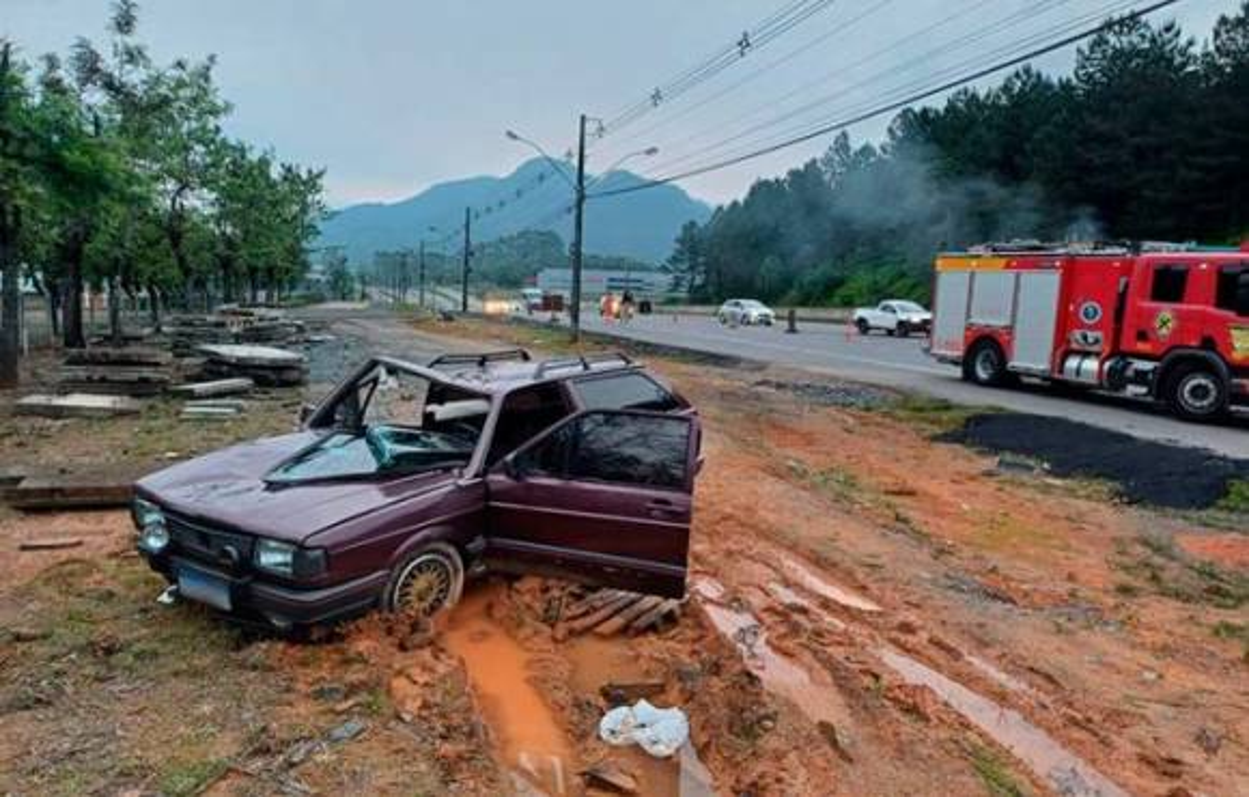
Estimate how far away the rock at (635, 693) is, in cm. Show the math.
Opposite edges: (599, 692), (665, 689)
Actual size ≈ 36.4 cm
Apparent size = √((665 − 599)² + (692 − 689)²) = 66 px
Focal length ≈ 850 px
Depth = focal length × actual size ÷ apparent size = 850 × 36.4 ÷ 66 = 468.8 cm
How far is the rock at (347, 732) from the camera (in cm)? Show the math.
Opposite edges: (328, 740), (365, 722)
Actual size ≈ 19.0 cm
Apparent size = √((365 − 328)² + (740 − 722)²) = 41 px
Depth = focal length × actual size ÷ apparent size = 850 × 19.0 ÷ 41 = 393.9 cm
